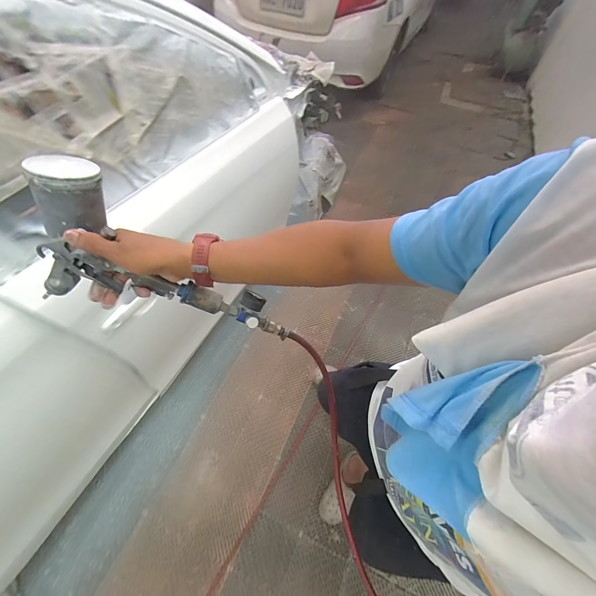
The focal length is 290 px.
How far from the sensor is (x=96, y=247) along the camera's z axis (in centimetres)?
35.6

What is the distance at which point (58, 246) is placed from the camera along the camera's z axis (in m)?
0.37

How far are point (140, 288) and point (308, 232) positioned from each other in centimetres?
25.8

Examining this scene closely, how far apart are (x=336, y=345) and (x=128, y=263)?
4.357 ft

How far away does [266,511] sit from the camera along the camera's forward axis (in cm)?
116.5

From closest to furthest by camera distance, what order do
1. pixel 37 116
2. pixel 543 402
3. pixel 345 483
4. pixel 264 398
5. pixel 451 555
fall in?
pixel 543 402, pixel 451 555, pixel 37 116, pixel 345 483, pixel 264 398

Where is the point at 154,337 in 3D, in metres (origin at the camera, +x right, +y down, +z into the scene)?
(-0.562, 0.155, 1.115)

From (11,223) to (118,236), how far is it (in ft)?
1.08

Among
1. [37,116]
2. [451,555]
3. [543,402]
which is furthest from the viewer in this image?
[37,116]

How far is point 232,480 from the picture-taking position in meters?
1.23

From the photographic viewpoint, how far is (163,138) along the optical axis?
741 mm

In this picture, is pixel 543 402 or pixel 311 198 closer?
pixel 543 402

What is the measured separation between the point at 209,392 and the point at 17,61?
1.26 m

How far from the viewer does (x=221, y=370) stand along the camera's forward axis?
1445mm

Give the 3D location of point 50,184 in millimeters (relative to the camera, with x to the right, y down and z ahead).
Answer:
(-298, -137, 343)

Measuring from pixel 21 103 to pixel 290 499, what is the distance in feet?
4.77

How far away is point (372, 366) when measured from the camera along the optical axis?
67.8cm

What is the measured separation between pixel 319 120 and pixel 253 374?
162.1cm

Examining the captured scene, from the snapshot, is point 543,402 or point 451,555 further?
point 451,555

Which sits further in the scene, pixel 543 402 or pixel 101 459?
pixel 101 459

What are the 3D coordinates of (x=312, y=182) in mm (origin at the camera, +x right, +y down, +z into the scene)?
(85, -663, 1642)

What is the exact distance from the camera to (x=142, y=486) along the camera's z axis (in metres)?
1.20

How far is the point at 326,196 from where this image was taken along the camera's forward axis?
2.06 m
